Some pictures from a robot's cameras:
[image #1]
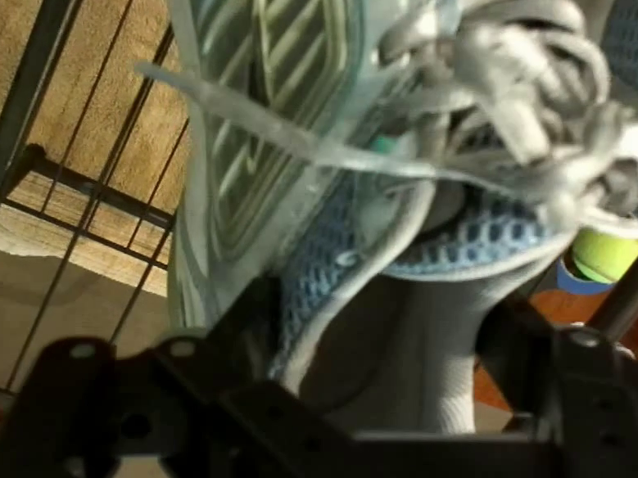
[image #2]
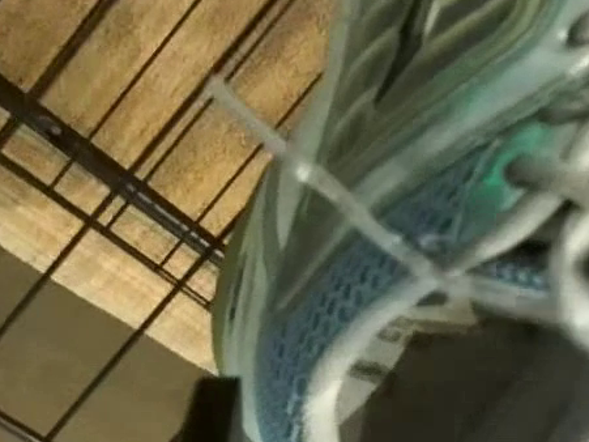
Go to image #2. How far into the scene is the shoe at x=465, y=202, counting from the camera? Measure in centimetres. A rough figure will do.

17 centimeters

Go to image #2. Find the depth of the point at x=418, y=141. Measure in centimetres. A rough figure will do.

18 centimeters

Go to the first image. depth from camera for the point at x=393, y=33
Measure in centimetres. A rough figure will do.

12 centimeters

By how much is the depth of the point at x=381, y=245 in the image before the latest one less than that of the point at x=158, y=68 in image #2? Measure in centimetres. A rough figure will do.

43 centimeters

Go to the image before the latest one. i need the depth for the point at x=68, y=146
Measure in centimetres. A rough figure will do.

50 centimeters

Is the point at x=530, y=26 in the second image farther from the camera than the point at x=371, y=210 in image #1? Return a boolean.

true

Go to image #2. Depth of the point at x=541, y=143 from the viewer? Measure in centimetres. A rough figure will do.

17 centimeters

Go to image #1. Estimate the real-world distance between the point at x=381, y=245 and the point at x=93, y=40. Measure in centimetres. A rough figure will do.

44 centimeters

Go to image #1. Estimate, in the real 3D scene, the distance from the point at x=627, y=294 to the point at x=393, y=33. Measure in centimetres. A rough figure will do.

19 centimeters

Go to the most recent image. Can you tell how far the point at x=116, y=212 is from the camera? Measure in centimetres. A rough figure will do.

57 centimeters

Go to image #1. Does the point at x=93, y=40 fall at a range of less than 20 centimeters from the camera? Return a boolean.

false

